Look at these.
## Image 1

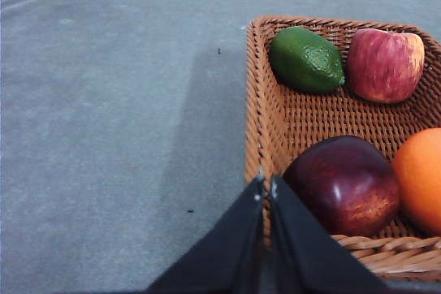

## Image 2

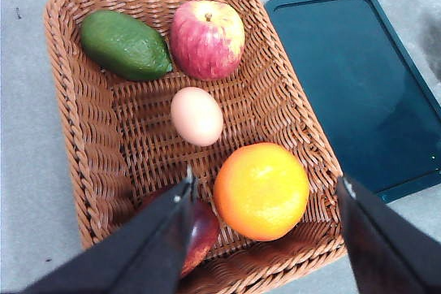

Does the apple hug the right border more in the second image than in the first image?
no
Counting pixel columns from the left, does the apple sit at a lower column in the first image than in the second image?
no
